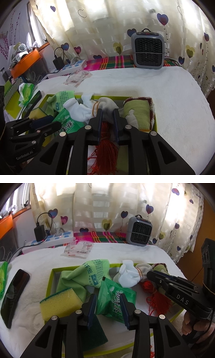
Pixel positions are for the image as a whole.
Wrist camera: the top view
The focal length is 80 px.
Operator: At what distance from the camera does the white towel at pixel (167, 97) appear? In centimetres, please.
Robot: 15.8 centimetres.
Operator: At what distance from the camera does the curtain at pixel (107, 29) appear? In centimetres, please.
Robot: 30.6 centimetres.
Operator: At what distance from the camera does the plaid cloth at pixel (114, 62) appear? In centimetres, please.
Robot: 35.9 centimetres.
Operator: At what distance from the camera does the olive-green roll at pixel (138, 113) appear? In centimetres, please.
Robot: 9.9 centimetres.
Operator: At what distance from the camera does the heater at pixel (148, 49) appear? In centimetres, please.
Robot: 22.1 centimetres.
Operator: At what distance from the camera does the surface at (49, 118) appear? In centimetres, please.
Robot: 13.4 centimetres.
